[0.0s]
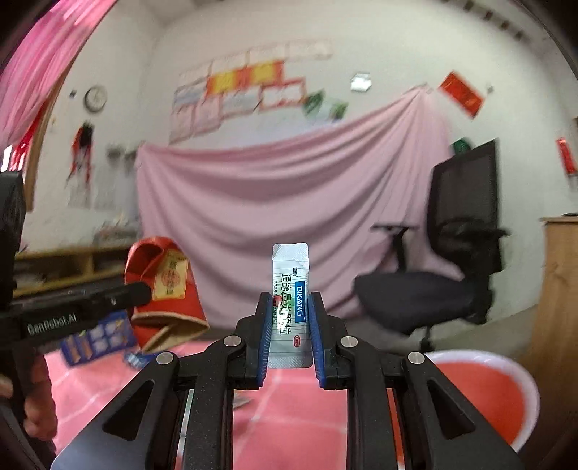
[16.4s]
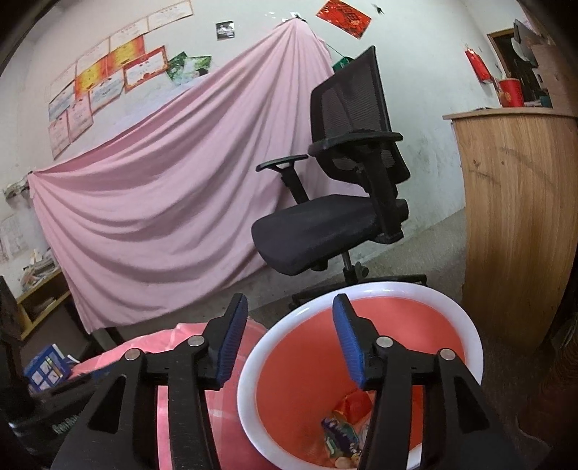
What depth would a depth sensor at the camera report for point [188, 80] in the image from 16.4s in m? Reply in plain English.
Point [188, 80] in the image from 16.4s sits 0.827 m from the camera.
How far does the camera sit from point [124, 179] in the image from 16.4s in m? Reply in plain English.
The camera sees point [124, 179] in the image from 16.4s at a depth of 0.847 m.
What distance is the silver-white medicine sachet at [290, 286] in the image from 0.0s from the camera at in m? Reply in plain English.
The distance between the camera and the silver-white medicine sachet at [290, 286] in the image from 0.0s comes out to 0.115 m.
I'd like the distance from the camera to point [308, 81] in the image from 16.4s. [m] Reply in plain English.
Point [308, 81] in the image from 16.4s appears at a camera distance of 0.890 m.
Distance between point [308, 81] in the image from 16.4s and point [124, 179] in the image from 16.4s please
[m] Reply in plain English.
The estimated distance from point [124, 179] in the image from 16.4s to point [308, 81] in the image from 16.4s is 1.029 m.
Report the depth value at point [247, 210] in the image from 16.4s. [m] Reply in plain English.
The distance between the lens and point [247, 210] in the image from 16.4s is 1.011 m.
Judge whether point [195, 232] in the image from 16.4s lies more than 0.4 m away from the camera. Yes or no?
yes
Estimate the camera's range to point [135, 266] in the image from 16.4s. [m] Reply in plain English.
Seen from the camera, point [135, 266] in the image from 16.4s lies at a depth of 0.917 m.
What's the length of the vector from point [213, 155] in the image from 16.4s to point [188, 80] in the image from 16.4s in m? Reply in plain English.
A straight line from point [213, 155] in the image from 16.4s to point [188, 80] in the image from 16.4s would be 0.469 m long.
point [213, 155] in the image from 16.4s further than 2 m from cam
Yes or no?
no
